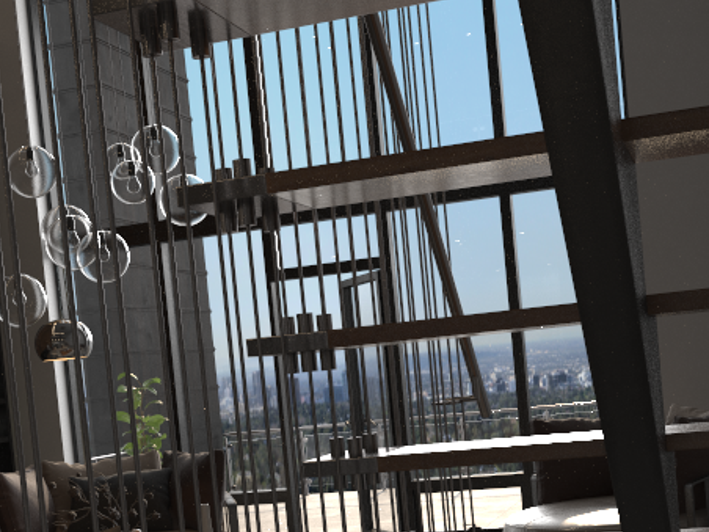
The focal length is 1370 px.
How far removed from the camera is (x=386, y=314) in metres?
3.02

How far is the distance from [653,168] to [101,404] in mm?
4348

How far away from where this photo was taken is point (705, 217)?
356 inches

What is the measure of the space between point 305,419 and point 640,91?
19.5 meters

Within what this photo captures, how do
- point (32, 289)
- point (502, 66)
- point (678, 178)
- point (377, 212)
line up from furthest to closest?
point (502, 66) > point (678, 178) > point (32, 289) > point (377, 212)

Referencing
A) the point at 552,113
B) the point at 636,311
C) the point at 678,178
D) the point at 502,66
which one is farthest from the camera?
the point at 502,66

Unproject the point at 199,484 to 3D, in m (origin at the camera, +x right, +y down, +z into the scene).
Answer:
(-0.92, 1.29, 8.06)

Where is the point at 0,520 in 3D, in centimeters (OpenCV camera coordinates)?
(-204, 146, 771)

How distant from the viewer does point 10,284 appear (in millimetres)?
5950

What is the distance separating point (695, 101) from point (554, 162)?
7.69m

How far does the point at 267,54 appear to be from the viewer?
10.1m

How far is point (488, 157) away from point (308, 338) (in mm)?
470

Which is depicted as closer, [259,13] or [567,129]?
[567,129]

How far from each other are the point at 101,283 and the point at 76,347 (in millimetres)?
204

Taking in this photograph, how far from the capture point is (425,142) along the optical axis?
980cm

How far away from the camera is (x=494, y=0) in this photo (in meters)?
9.72

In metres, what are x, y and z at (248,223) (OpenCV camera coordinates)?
(-0.16, -0.06, 2.03)

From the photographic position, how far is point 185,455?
8.42 m

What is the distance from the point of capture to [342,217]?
9.87 m

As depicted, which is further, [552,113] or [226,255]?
[226,255]

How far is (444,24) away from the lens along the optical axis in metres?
9.82

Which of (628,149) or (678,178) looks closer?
(628,149)

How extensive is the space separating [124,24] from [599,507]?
5978mm
